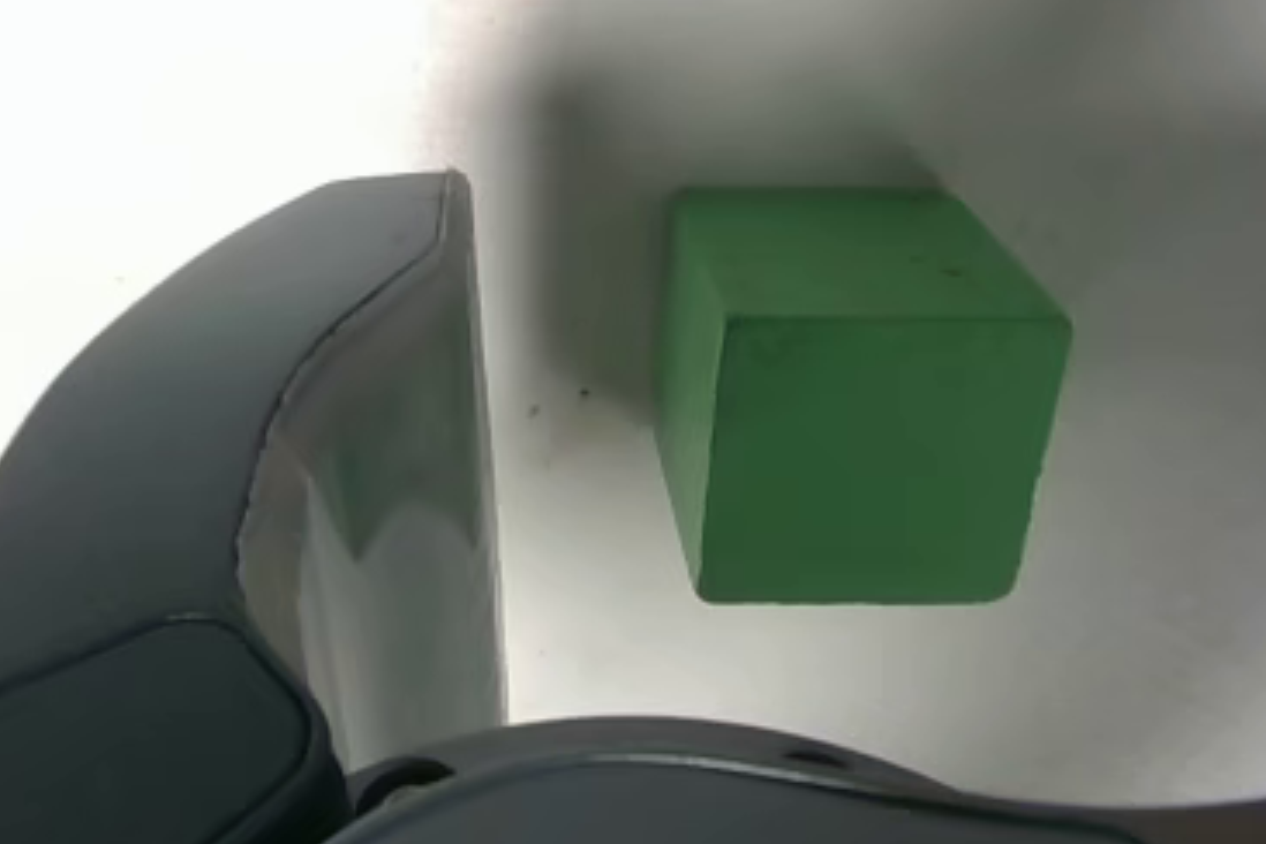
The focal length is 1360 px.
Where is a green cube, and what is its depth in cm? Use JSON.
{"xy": [863, 361], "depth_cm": 15.4}
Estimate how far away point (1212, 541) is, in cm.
21.3
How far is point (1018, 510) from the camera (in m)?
0.16
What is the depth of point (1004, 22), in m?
0.18
